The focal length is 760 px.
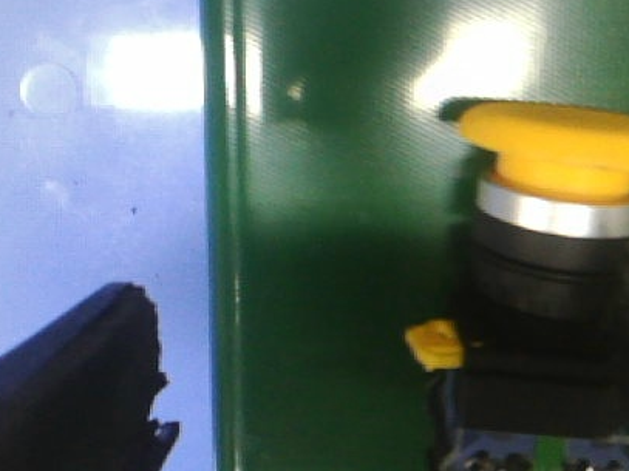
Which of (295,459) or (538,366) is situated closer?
(538,366)

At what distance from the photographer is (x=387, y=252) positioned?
0.16m

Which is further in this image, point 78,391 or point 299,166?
point 299,166

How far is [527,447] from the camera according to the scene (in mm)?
134

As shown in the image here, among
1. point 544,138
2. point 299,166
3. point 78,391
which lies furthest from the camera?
point 299,166

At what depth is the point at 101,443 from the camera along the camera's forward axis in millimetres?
96

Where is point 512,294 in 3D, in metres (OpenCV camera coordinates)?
(0.036, 0.011, 0.137)

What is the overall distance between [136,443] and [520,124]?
0.08 metres

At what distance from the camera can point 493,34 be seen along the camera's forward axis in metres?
0.14

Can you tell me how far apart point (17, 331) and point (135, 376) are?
0.481 ft

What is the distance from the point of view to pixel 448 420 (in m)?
0.14

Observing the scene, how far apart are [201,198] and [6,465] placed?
14.7 centimetres

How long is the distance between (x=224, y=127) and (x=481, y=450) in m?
0.08

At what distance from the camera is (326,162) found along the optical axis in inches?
6.02

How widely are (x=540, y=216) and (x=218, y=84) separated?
0.07 m

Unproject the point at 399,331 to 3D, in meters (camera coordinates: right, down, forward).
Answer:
(0.018, 0.020, 0.160)

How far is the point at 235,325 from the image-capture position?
163 mm

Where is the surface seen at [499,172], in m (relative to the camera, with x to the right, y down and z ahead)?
(0.036, -0.012, 0.143)

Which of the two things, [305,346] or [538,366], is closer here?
[538,366]

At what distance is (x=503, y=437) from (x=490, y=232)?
3.6cm

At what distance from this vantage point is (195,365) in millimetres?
233

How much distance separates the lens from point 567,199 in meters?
0.13

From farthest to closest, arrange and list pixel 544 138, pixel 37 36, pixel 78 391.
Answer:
1. pixel 37 36
2. pixel 544 138
3. pixel 78 391
